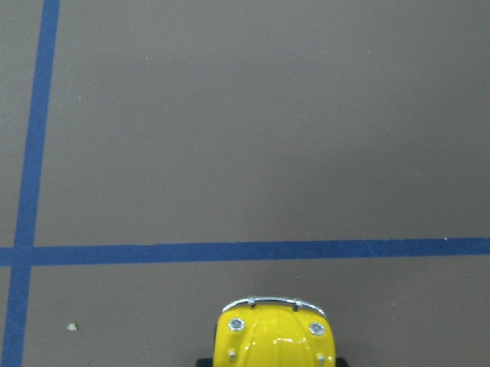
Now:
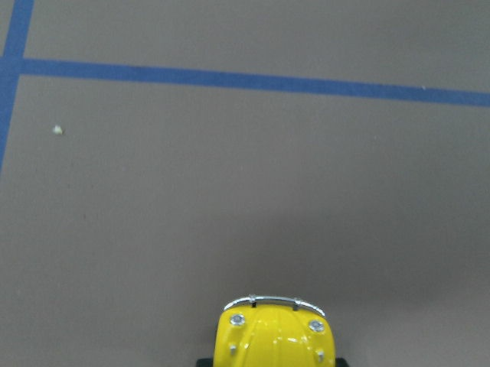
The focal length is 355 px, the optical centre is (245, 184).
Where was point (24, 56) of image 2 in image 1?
[35, 244]
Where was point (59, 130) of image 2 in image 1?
[73, 326]
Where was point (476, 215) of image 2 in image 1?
out of view
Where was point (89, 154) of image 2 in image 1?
[103, 349]
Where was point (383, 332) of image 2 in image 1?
out of view
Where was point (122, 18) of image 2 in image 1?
[130, 190]
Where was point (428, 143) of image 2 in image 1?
[450, 304]
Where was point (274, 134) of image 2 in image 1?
hidden
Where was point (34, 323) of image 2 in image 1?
out of view
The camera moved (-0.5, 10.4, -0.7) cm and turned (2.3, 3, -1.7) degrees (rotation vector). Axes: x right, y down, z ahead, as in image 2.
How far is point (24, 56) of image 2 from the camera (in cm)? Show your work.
Same point in image 1: (35, 244)
Lens distortion: small
Corrected for the turn = (35, 244) rotated by (-2.3, -3, 1.7) degrees = (5, 254)
Shift in y = 254 - 56 = 198 px
Pixels from centre = 254 - 184 = 70 px
Depth = (focal length * move down - pixels from centre * move ahead) / shift = (355 * 10.4 - 70 * (-0.7)) / 198 = (3692 - (-49)) / 198 = 3741 / 198 = 18.9 cm
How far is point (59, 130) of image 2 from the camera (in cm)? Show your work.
Same point in image 1: (73, 326)
Lens distortion: small
Corrected for the turn = (73, 326) rotated by (-2.3, -3, 1.7) degrees = (42, 341)
Shift in y = 341 - 130 = 211 px
Pixels from centre = 341 - 184 = 157 px
Depth = (focal length * move down - pixels from centre * move ahead) / shift = (355 * 10.4 - 157 * (-0.7)) / 211 = (3692 - (-109.9)) / 211 = 3801.9 / 211 = 18.0 cm
